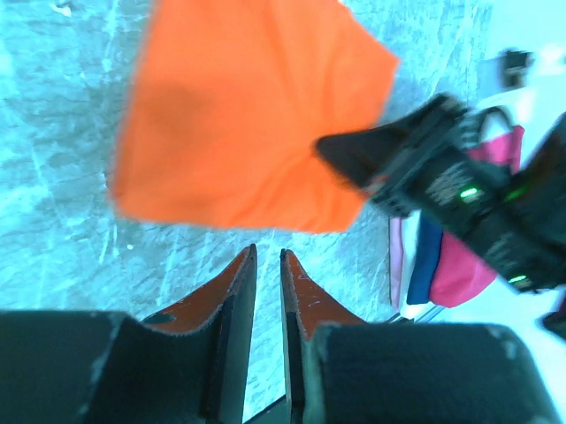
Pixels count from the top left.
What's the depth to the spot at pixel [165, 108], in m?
Approximately 0.249 m.
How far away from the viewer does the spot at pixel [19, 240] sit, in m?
That's 0.215 m.
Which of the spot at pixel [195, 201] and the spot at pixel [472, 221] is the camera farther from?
The spot at pixel [195, 201] sits farther back.
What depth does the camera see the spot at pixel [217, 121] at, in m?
That's 0.275 m.
